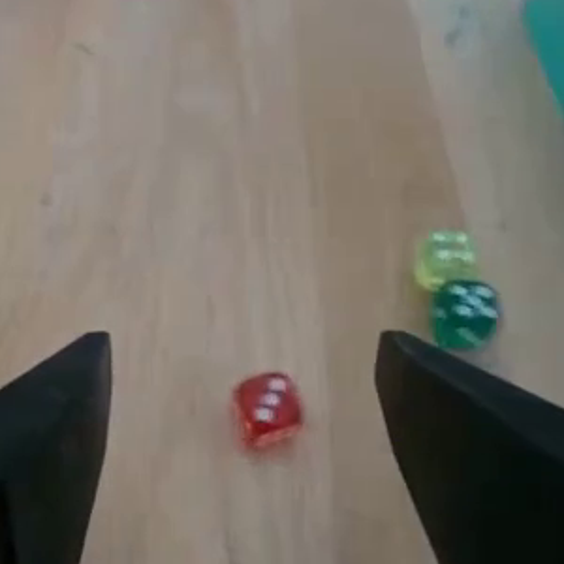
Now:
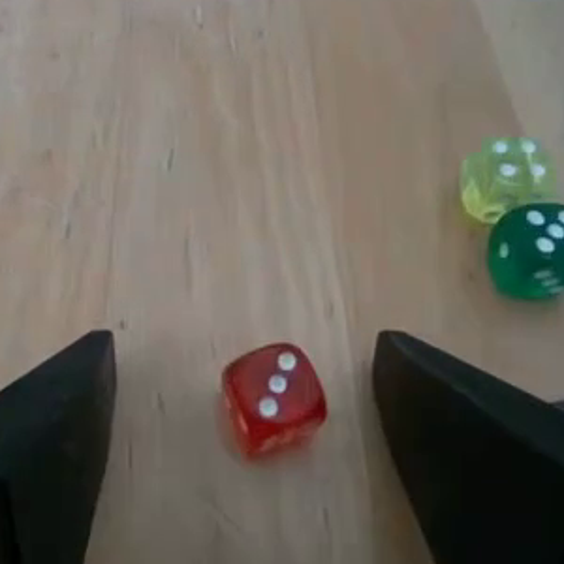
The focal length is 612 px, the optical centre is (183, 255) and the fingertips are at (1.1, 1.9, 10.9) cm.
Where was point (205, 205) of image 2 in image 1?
[226, 270]
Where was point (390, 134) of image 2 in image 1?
[364, 217]
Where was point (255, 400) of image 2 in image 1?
[254, 408]
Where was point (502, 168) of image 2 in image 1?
[439, 252]
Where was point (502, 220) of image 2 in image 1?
[441, 289]
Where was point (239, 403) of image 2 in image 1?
[244, 410]
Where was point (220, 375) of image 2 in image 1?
[231, 392]
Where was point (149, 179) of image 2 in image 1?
[186, 249]
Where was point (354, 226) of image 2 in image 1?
[333, 287]
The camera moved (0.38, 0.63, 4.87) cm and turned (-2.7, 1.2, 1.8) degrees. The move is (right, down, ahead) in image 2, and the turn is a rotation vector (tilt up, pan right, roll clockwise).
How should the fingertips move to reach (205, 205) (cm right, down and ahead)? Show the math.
Same point in image 1: (226, 270)
Lens distortion: small
Without the rotation = (226, 270) rotated by (2.7, -1.2, -1.8) degrees = (213, 240)
Parallax in y = 240 - 205 = 35 px
Pixels from centre = 240 - 255 = -15 px
Depth = (focal length * move down - pixels from centre * move ahead) / parallax = (612 * 0.63 - (-15) * 4.87) / 35 = (385.56 - (-73.05)) / 35 = 458.61 / 35 = 13.1 cm
Right of the camera = (x - centre x) * depth / focal length = (205 - 183) * 13.1 / 612 = 0.5 cm
Down from the camera = (y - centre y) * depth / focal length = (205 - 255) * 13.1 / 612 = -1.1 cm
From the fingertips = (right, down, depth) - fingertips = (0.5, -1.1, 13.1) - (1.1, 1.9, 10.9) = (-0.6, -3.0, 2.2) cm
Between the fingers? no
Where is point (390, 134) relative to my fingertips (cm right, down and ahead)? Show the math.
Same point in image 1: (364, 217)
Lens distortion: small
Without the rotation = (364, 217) rotated by (2.7, -1.2, -1.8) degrees = (349, 183)
Parallax in y = 183 - 134 = 49 px
Pixels from centre = 183 - 255 = -72 px
Depth = (focal length * move down - pixels from centre * move ahead) / parallax = (612 * 0.63 - (-72) * 4.87) / 49 = (385.56 - (-350.64)) / 49 = 736.2 / 49 = 15.0 cm
Right of the camera = (x - centre x) * depth / focal length = (390 - 183) * 15.0 / 612 = 5.1 cm
Down from the camera = (y - centre y) * depth / focal length = (134 - 255) * 15.0 / 612 = -3.0 cm
From the fingertips = (right, down, depth) - fingertips = (5.1, -3.0, 15.0) - (1.1, 1.9, 10.9) = (4.0, -4.9, 4.1) cm
Between the fingers? no
